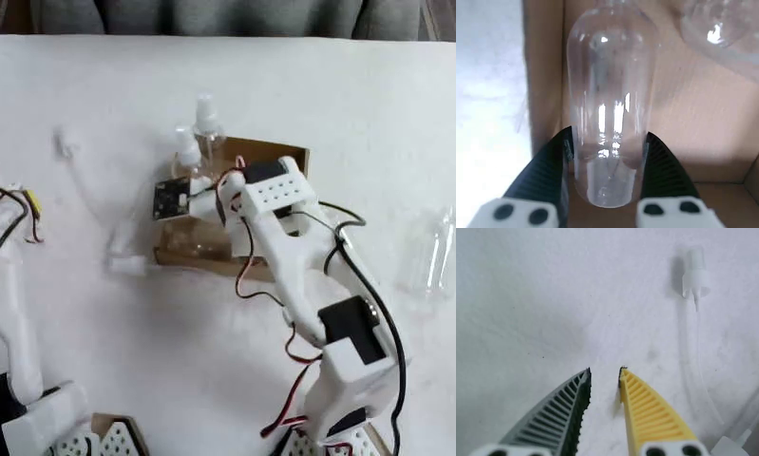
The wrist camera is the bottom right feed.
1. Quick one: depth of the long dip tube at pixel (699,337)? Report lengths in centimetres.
20.9 centimetres
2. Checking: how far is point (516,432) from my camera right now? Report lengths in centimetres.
8.0 centimetres
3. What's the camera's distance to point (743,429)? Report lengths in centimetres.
19.3 centimetres
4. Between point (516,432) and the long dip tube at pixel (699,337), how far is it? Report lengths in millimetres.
180 millimetres
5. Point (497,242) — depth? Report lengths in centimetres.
20.6 centimetres
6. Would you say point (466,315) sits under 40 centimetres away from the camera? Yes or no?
Yes
